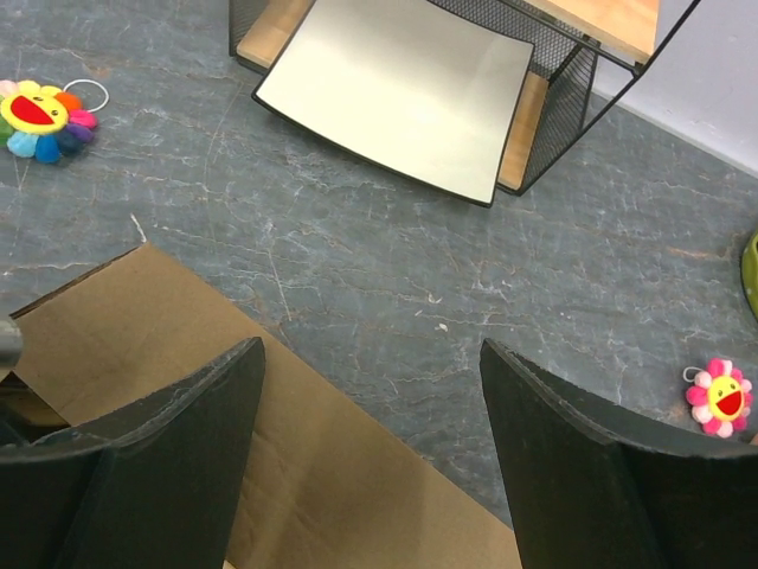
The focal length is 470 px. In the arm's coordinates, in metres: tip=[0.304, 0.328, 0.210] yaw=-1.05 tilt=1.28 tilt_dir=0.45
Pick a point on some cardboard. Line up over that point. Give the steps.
Cardboard: at (338, 497)
Going straight down, the gripper lands at: (304, 422)
Offset right in the picture ≈ -0.009 m, ignoring height (the point only appears right of the landing spot because of the viewpoint)
Offset up in the picture ≈ -0.043 m
Picture right, in the arm's axes = (cos(yaw), sin(yaw)) = (cos(-1.05), sin(-1.05)) = (0.498, -0.867)
Picture up, in the arm's axes = (-sin(yaw), cos(yaw)) = (0.867, 0.498)
Move = offset right * picture right + offset up * picture up = -0.009 * (0.498, -0.867) + (-0.043) * (0.867, 0.498) = (-0.042, -0.014) m
New position = tip + move = (0.304, 0.328) + (-0.042, -0.014) = (0.262, 0.314) m
Length of the move = sqrt((-0.042)^2 + (-0.014)^2) = 0.044 m
Lined up before the move (within 0.02 m)? 0.044 >= 0.02, so no
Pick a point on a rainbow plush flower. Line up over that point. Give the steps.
Rainbow plush flower: at (45, 125)
Going straight down, the gripper lands at: (304, 422)
Offset right in the picture ≈ -0.200 m
Offset up in the picture ≈ 0.196 m
Picture right, in the arm's axes = (cos(yaw), sin(yaw)) = (cos(-1.05), sin(-1.05)) = (0.498, -0.867)
Picture up, in the arm's axes = (-sin(yaw), cos(yaw)) = (0.867, 0.498)
Move = offset right * picture right + offset up * picture up = -0.200 * (0.498, -0.867) + 0.196 * (0.867, 0.498) = (0.070, 0.271) m
New position = tip + move = (0.304, 0.328) + (0.070, 0.271) = (0.374, 0.599) m
Length of the move = sqrt(0.070^2 + 0.271^2) = 0.280 m
Lined up before the move (within 0.02 m)? 0.280 >= 0.02, so no
